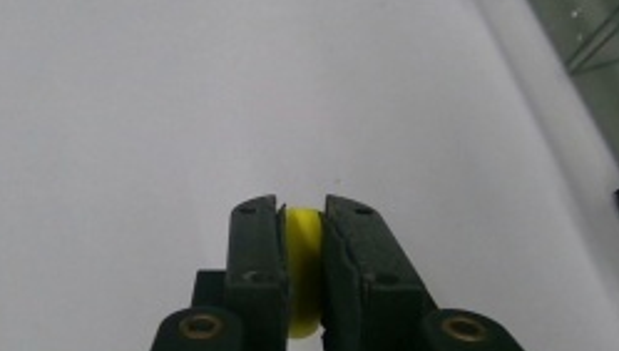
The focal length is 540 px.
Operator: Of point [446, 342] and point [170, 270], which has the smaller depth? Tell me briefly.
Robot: I'd say point [446, 342].
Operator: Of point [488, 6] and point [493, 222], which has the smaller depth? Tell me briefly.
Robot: I'd say point [493, 222].
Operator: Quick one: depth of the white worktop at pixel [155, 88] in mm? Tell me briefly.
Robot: The camera is 194 mm from the white worktop at pixel [155, 88].
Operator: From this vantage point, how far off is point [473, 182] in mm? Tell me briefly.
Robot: About 190 mm from the camera.
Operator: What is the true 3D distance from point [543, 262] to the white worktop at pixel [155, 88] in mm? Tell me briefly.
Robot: ~145 mm
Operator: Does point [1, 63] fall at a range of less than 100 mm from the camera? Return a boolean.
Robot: false
